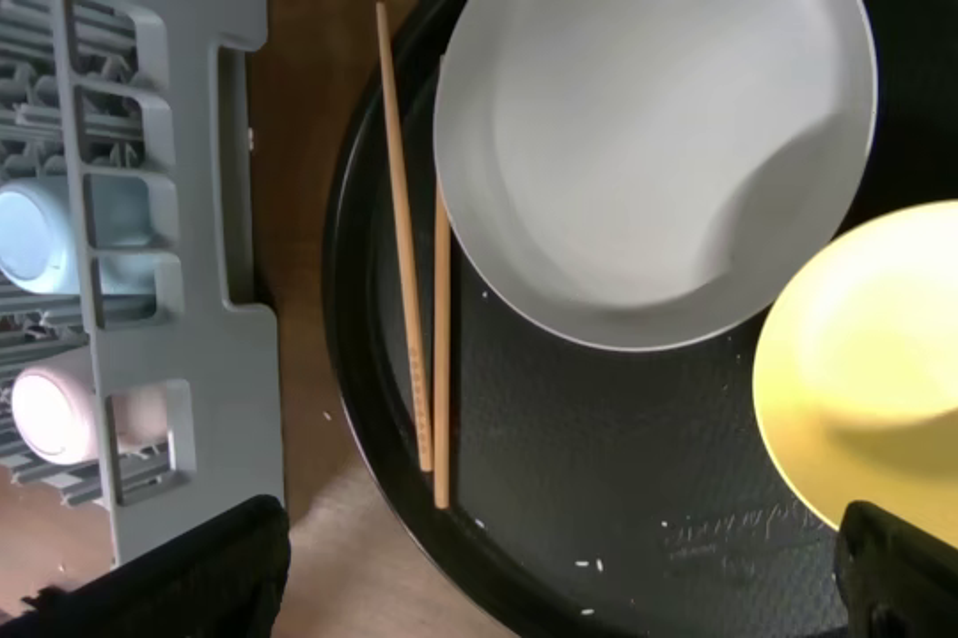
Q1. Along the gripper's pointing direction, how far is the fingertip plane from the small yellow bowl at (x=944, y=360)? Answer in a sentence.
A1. Depth-wise, along the approach, the small yellow bowl lies in front of the fingers by 0.120 m.

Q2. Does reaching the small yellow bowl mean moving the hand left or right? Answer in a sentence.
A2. To reach the small yellow bowl, the hand has to go right.

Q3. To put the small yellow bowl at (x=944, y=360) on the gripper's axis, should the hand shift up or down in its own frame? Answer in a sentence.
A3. In gripper coordinates, the vertical direction toward the small yellow bowl at (x=944, y=360) is down.

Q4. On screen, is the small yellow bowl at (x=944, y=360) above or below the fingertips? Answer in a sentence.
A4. The small yellow bowl at (x=944, y=360) appears above the fingertips in the camera image.

